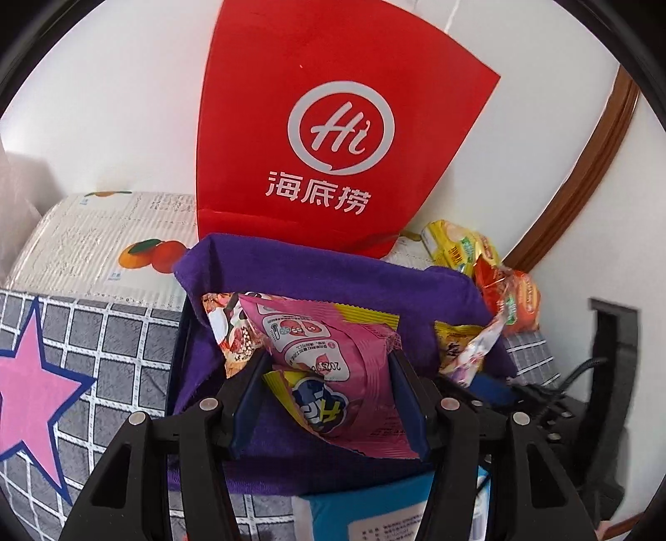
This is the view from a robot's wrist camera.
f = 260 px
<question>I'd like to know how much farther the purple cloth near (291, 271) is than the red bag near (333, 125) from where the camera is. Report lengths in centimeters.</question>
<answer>8.0</answer>
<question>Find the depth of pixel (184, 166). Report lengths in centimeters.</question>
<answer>26.6</answer>
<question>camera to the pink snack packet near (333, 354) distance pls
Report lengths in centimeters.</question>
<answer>10.8</answer>
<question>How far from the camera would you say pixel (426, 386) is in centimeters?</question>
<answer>8.5</answer>
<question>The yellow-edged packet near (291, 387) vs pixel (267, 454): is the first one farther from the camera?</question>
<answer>no</answer>
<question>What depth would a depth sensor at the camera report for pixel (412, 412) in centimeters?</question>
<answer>7.7</answer>
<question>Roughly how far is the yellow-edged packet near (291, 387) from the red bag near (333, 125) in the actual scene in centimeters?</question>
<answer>17.8</answer>
